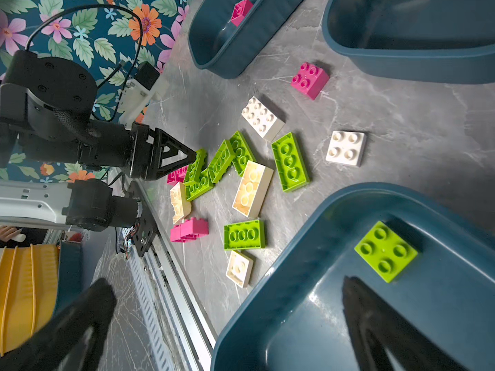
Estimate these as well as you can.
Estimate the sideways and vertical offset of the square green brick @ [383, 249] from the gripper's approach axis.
right by 5.0 inches, down by 2.1 inches
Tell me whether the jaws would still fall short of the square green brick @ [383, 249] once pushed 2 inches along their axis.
yes
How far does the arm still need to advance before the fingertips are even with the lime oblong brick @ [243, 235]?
6.6 inches
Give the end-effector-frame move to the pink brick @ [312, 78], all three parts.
right by 4.3 inches, up by 1.6 inches, forward by 8.8 inches
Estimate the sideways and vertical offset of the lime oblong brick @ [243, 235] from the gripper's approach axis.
right by 1.1 inches, down by 5.4 inches
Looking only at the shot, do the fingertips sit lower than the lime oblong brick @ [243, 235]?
yes
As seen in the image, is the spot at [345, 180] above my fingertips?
yes
